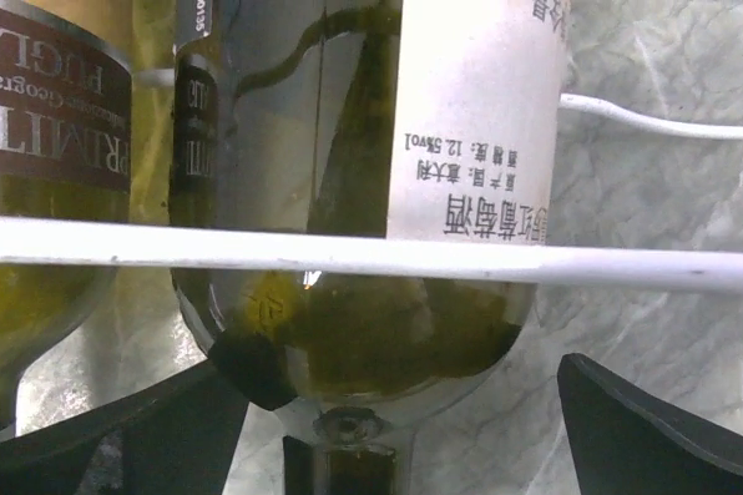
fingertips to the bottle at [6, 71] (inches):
4
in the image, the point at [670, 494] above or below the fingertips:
below
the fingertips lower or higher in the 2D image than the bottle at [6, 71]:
lower
